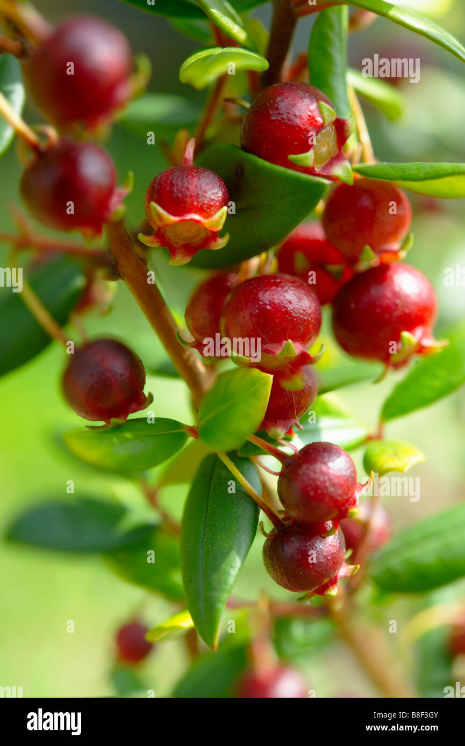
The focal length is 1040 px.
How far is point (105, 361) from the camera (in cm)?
10.3
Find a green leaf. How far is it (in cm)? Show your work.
Pixel: (215, 540)
Edges: (202, 638), (230, 455)
Apparent size = sqrt((230 - 202)**2 + (638 - 455)**2) = 185 px
Actual size ~ 1.7 cm
Distance = focal length * actual size / apparent size = 1040 * 1.7 / 185 = 9.6 cm
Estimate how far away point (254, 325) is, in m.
0.093
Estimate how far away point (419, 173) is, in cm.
9.1
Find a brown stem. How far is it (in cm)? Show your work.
Pixel: (155, 308)
Edges: (108, 223), (202, 395)
Apparent size = sqrt((202 - 108)**2 + (395 - 223)**2) = 196 px
Actual size ~ 1.9 cm
Distance = focal length * actual size / apparent size = 1040 * 1.9 / 196 = 10.1 cm
